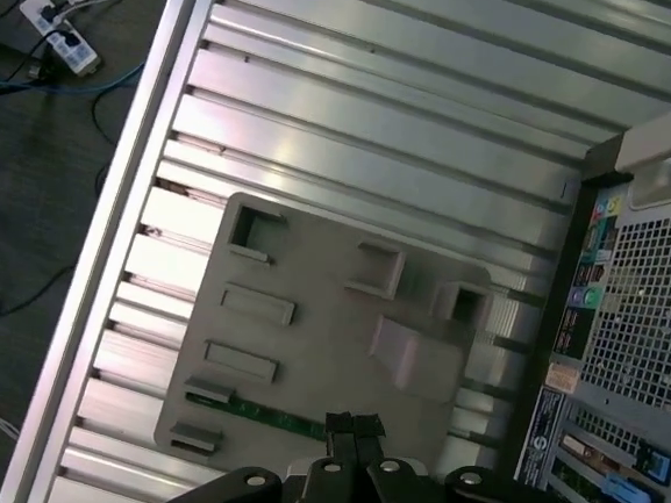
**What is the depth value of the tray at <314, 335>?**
Estimated at 0.357 m.

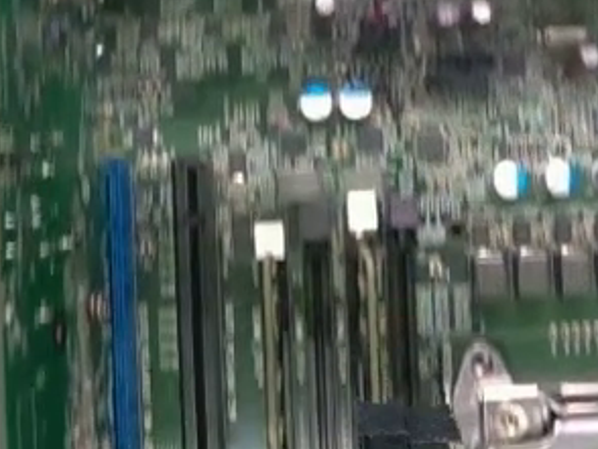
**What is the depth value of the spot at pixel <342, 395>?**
Estimated at 0.200 m.

